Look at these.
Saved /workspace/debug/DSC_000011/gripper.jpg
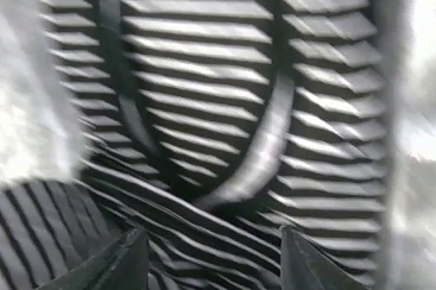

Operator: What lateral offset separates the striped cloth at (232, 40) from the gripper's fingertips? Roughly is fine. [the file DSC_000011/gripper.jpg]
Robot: right 6 millimetres
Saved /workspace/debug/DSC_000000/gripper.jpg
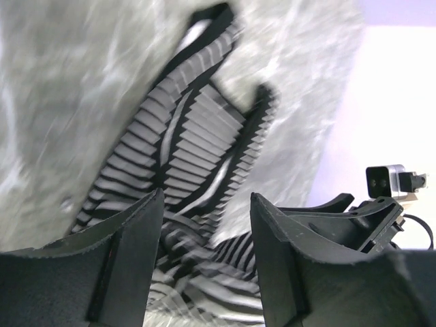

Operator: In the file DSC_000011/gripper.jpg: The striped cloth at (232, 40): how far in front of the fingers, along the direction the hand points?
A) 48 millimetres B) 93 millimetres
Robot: B)
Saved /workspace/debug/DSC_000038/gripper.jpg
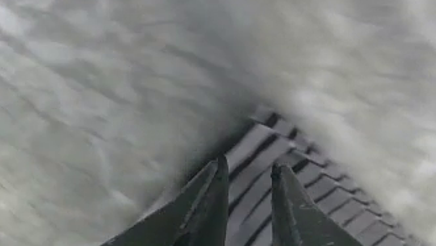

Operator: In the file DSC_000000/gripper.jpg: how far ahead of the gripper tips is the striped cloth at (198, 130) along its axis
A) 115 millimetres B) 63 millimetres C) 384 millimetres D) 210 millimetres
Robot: A)
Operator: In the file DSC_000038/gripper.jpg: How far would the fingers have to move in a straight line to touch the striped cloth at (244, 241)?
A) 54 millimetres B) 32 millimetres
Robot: A)
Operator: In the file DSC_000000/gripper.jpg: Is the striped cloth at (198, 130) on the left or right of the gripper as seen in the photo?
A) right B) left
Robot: B)
